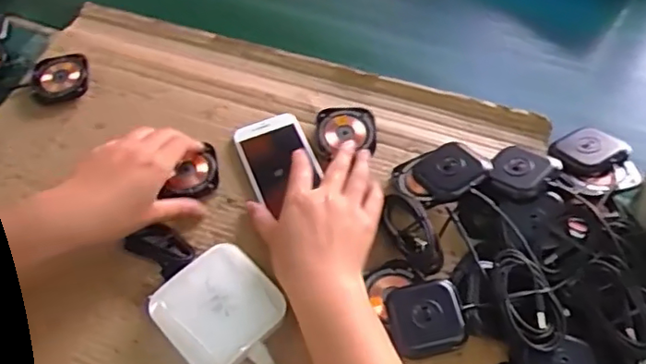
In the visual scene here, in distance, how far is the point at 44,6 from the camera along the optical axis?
0.714 m

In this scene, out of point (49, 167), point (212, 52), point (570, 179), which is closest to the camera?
point (570, 179)

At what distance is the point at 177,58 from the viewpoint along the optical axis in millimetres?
651

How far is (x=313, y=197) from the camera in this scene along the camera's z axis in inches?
19.29

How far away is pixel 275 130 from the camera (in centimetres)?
58.4

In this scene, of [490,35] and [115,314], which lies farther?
[490,35]

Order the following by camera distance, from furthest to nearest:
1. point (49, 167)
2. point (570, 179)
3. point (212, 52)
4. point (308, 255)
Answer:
1. point (212, 52)
2. point (49, 167)
3. point (570, 179)
4. point (308, 255)

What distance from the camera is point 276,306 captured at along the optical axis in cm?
47.2

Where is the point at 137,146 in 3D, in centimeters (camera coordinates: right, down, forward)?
(-16.1, -3.1, 50.5)

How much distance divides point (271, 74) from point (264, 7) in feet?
0.427

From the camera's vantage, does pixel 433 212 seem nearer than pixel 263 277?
No

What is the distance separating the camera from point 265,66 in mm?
641

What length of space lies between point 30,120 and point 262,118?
9.56 inches

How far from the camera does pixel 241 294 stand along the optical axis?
473 mm

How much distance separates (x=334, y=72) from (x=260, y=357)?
314mm

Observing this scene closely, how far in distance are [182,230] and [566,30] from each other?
1.809 feet

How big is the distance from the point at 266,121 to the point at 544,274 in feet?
0.976

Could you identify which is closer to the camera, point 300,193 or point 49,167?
point 300,193

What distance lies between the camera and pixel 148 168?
1.579 ft

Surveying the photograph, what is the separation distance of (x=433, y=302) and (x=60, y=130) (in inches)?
16.11

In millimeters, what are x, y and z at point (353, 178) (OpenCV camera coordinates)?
(28, -3, 516)

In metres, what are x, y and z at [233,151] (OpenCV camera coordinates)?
(-0.090, -0.031, 0.581)

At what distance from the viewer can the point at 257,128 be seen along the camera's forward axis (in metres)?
0.583
